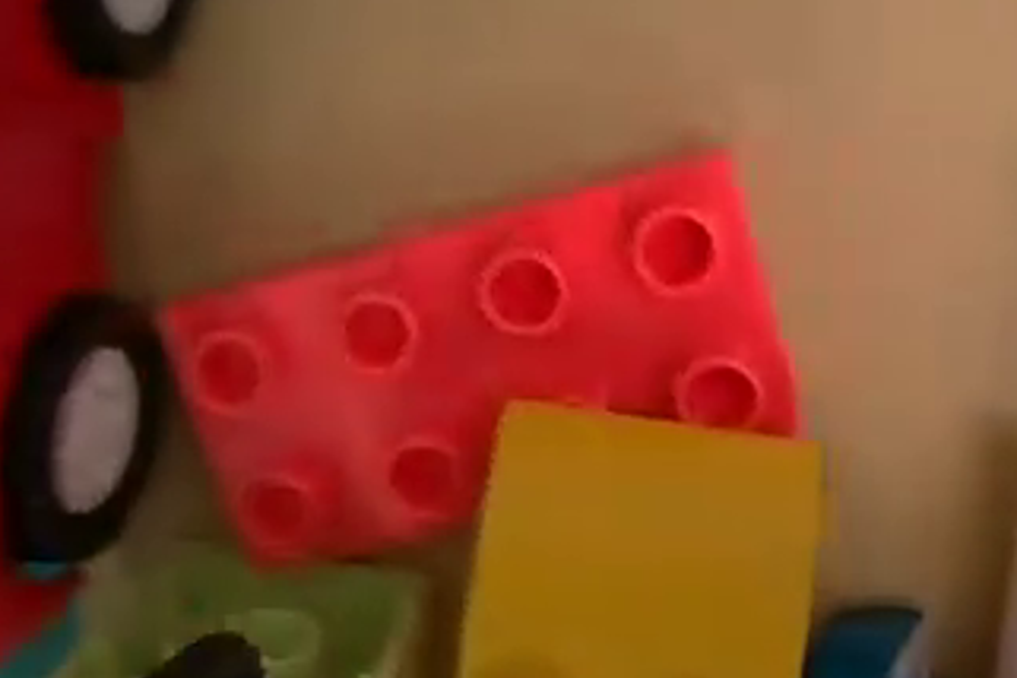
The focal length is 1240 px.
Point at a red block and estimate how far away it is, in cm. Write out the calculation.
Pixel: (489, 337)
Edge pixels: (208, 450), (768, 285)
Size in pixels = sqrt((768 - 208)^2 + (450 - 285)^2) = 584 px
Real size ≈ 6.2 cm
Depth = focal length * real size / size in pixels = 1240 * 6.2 / 584 = 13.2 cm
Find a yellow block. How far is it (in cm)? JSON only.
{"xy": [638, 622], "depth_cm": 11.6}
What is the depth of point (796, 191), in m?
0.138
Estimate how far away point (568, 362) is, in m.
0.130
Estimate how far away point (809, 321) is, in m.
0.140
